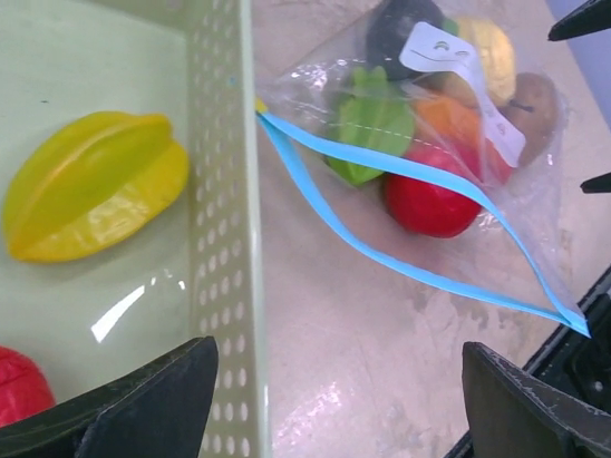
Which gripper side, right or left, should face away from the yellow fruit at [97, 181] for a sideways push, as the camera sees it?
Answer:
right
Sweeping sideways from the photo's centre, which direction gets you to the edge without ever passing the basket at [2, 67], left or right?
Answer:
right
